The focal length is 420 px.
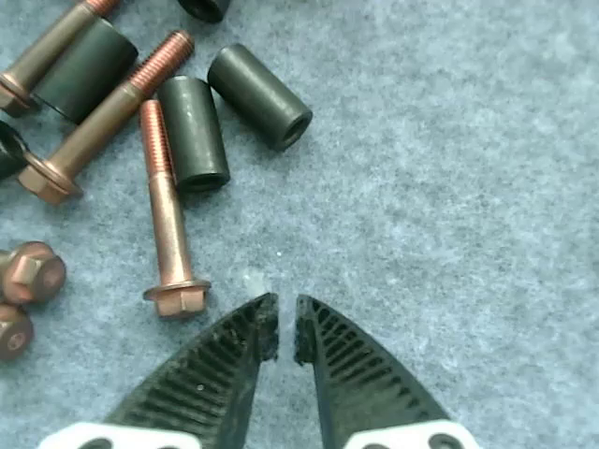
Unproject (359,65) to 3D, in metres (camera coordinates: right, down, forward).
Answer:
(0.018, -0.057, 0.151)

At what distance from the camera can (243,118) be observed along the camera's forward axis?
14.3cm

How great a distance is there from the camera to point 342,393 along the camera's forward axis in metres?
0.087

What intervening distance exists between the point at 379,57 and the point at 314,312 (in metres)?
0.094

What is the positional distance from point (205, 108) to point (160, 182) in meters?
0.028

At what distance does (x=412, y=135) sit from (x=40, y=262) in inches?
4.97

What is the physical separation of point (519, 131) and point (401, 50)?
0.164 feet

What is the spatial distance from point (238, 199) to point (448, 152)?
2.90 inches

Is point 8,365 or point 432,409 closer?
point 432,409

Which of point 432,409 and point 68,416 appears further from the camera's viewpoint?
point 68,416

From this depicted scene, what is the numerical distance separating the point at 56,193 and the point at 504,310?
0.150m

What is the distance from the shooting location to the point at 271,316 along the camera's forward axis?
0.111 m

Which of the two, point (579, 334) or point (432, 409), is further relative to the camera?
point (579, 334)

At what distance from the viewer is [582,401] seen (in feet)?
0.430

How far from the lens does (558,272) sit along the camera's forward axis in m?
0.137

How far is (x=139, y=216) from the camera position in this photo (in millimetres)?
145

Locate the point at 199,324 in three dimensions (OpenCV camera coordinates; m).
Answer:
(-0.036, 0.033, 0.139)

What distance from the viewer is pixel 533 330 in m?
0.135

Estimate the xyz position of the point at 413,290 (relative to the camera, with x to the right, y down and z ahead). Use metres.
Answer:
(0.034, 0.021, 0.138)

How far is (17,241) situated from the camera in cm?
14.6

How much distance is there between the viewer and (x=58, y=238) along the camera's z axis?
14.5 centimetres
